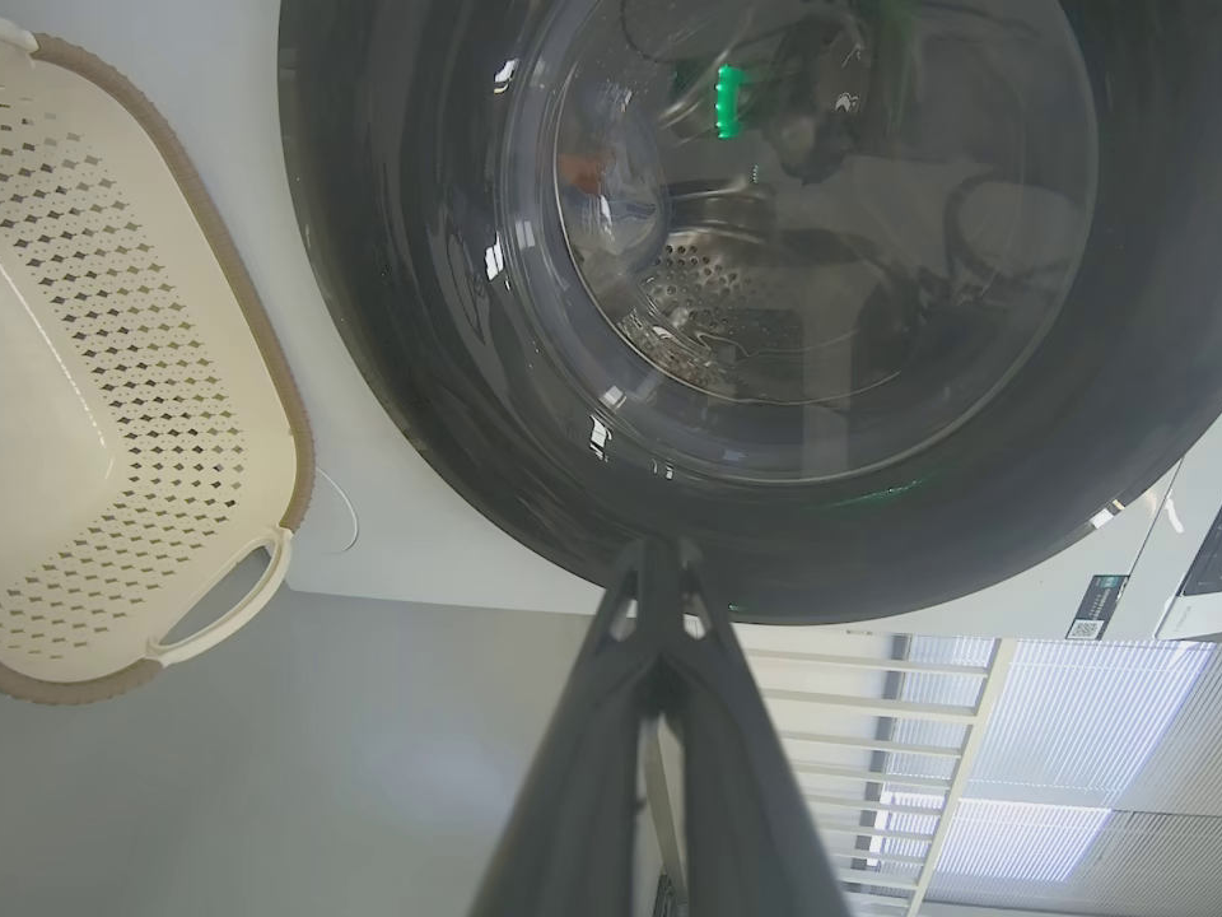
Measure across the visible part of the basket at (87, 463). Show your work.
Actual size ≈ 31.6 cm
Opposite edges: (87, 55), (87, 701)
Size in pixels = 701 − 55 = 646 px
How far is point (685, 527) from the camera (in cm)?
39.3
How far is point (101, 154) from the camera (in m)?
0.33
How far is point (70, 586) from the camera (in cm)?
35.8
